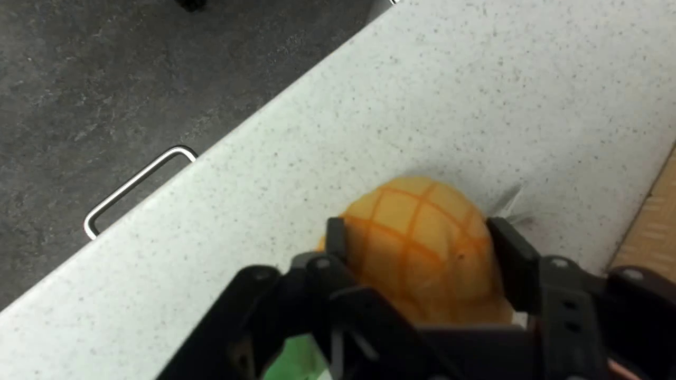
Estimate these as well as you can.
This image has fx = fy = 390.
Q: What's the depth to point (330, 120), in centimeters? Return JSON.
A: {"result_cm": 20.4}
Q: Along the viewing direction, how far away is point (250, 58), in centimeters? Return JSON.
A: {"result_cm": 101.5}
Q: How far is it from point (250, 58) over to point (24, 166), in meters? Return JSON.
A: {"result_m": 0.657}
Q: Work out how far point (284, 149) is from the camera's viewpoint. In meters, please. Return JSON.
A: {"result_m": 0.203}
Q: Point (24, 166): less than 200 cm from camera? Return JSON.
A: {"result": true}
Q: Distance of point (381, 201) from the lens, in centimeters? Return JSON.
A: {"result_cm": 16.4}
